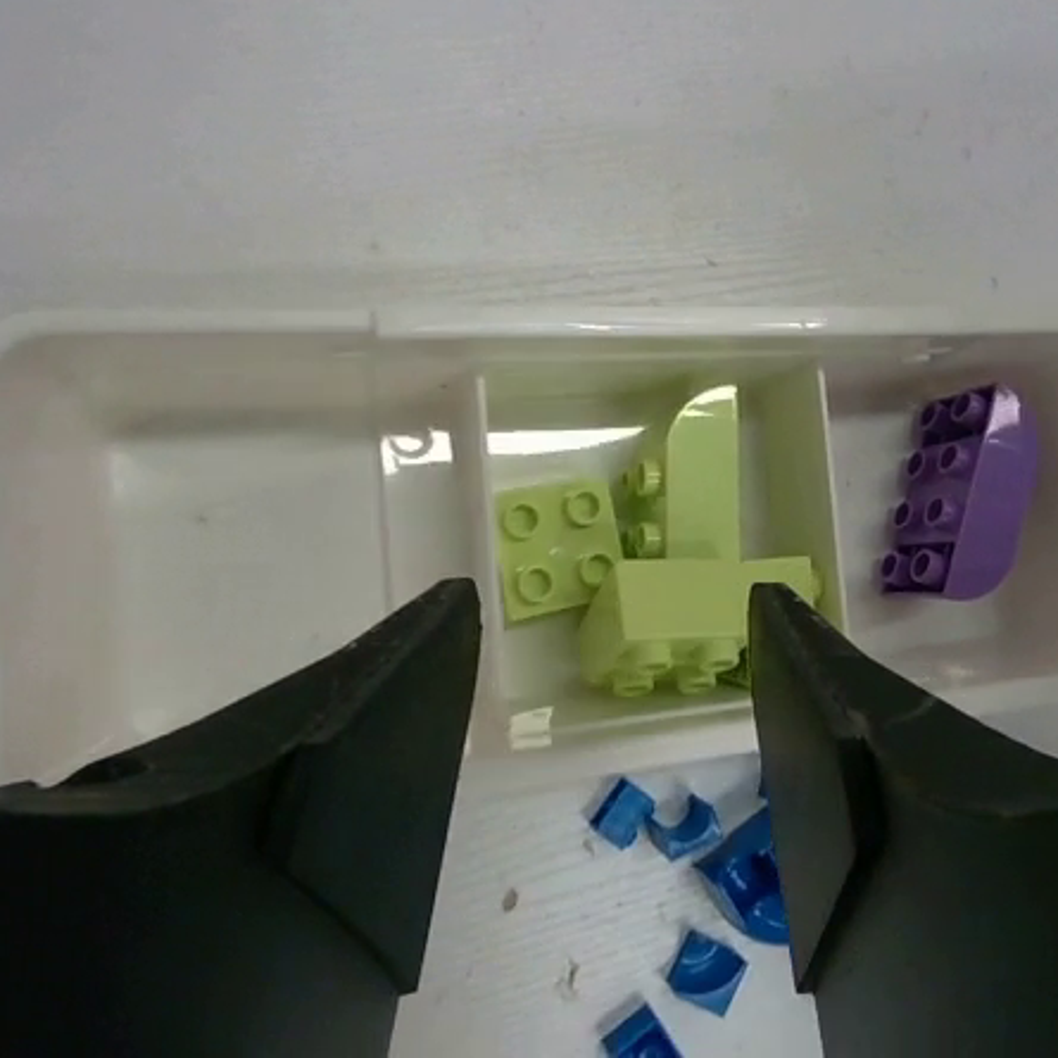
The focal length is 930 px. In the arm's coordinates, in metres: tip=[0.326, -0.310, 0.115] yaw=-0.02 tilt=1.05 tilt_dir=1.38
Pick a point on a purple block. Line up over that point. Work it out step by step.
Purple block: pixel (971, 469)
Where the gripper would land: (539, 611)
Error right in the picture ≈ 0.117 m
Error up in the picture ≈ 0.038 m
Picture right, in the arm's axes = (cos(yaw), sin(yaw)) = (cos(-0.02), sin(-0.02)) = (1.000, -0.020)
Picture up, in the arm's axes = (-sin(yaw), cos(yaw)) = (0.020, 1.000)
Move = error right · picture right + error up · picture up = 0.117 · (1.000, -0.020) + 0.038 · (0.020, 1.000) = (0.118, 0.036) m
New position = tip + move = (0.326, -0.310) + (0.118, 0.036) = (0.444, -0.274) m
Distance to move = √(0.118² + 0.036²) = 0.123 m
Lined up before moving (within 0.02 m)? 0.123 ≥ 0.02, so no
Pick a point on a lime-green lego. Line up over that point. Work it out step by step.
Lime-green lego: pixel (557, 533)
Where the gripper would land: (539, 611)
Error right in the picture ≈ 0.004 m
Error up in the picture ≈ 0.019 m
Picture right, in the arm's axes = (cos(yaw), sin(yaw)) = (cos(-0.02), sin(-0.02)) = (1.000, -0.020)
Picture up, in the arm's axes = (-sin(yaw), cos(yaw)) = (0.020, 1.000)
Move = error right · picture right + error up · picture up = 0.004 · (1.000, -0.020) + 0.019 · (0.020, 1.000) = (0.004, 0.019) m
New position = tip + move = (0.326, -0.310) + (0.004, 0.019) = (0.330, -0.291) m
Distance to move = √(0.004² + 0.019²) = 0.019 m
Lined up before moving (within 0.02 m)? 0.019 < 0.02, so yes
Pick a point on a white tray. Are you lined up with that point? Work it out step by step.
White tray: pixel (205, 498)
Where the gripper would land: (539, 611)
Error right in the picture ≈ -0.080 m
Error up in the picture ≈ 0.027 m
Picture right, in the arm's axes = (cos(yaw), sin(yaw)) = (cos(-0.02), sin(-0.02)) = (1.000, -0.020)
Picture up, in the arm's axes = (-sin(yaw), cos(yaw)) = (0.020, 1.000)
Move = error right · picture right + error up · picture up = -0.080 · (1.000, -0.020) + 0.027 · (0.020, 1.000) = (-0.079, 0.029) m
New position = tip + move = (0.326, -0.310) + (-0.079, 0.029) = (0.247, -0.281) m
Distance to move = √((-0.079)² + 0.029²) = 0.084 m
Lined up (within 0.02 m)? 0.084 ≥ 0.02, so no
